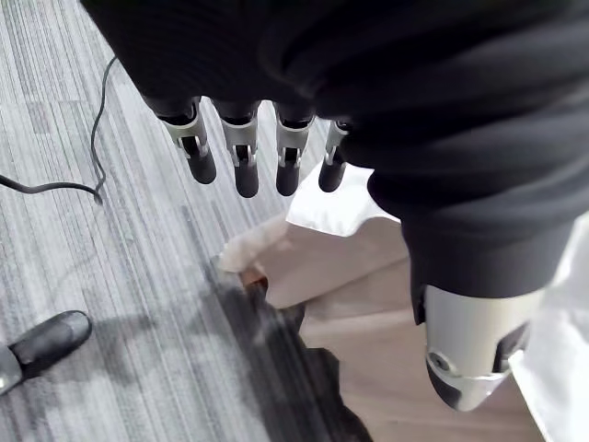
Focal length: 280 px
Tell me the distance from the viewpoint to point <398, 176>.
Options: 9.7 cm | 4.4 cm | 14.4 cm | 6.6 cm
6.6 cm
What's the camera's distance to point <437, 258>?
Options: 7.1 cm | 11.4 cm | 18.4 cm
7.1 cm
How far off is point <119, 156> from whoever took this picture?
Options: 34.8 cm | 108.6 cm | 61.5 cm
61.5 cm
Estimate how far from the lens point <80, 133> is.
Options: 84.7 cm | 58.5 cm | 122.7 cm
58.5 cm
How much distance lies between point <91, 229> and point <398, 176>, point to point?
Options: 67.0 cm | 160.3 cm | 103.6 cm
67.0 cm
